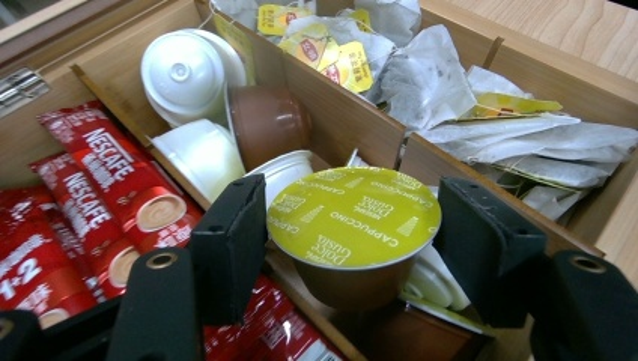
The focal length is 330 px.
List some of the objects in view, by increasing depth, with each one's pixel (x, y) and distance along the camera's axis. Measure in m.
1. red Nescafe sachet: [36, 274], 0.099 m
2. red Nescafe sachet: [151, 211], 0.107 m
3. white tea bag: [568, 175], 0.114 m
4. white tea bag: [584, 139], 0.118 m
5. white tea bag: [620, 152], 0.119 m
6. white tea bag: [551, 202], 0.120 m
7. white tea bag: [483, 133], 0.123 m
8. yellow tea bag tag: [488, 104], 0.133 m
9. white tea bag: [482, 80], 0.139 m
10. white tea bag: [423, 84], 0.147 m
11. wooden compartment box: [100, 56], 0.156 m
12. yellow tea bag tag: [351, 69], 0.164 m
13. white tea bag: [378, 48], 0.166 m
14. yellow tea bag tag: [224, 29], 0.168 m
15. yellow tea bag tag: [313, 45], 0.171 m
16. yellow tea bag tag: [361, 17], 0.174 m

